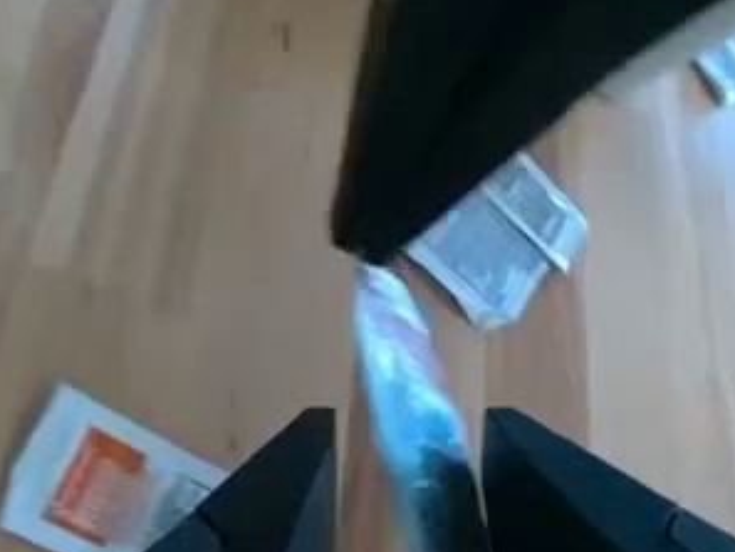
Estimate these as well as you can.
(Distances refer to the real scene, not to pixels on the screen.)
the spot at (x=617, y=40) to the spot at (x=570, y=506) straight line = 5.7 centimetres.
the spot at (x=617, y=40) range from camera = 9.9 centimetres.
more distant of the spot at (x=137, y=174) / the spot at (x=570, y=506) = The spot at (x=137, y=174).
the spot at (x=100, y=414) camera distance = 17.3 centimetres.
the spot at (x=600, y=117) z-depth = 32.9 centimetres.
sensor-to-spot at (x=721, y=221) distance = 35.0 centimetres.
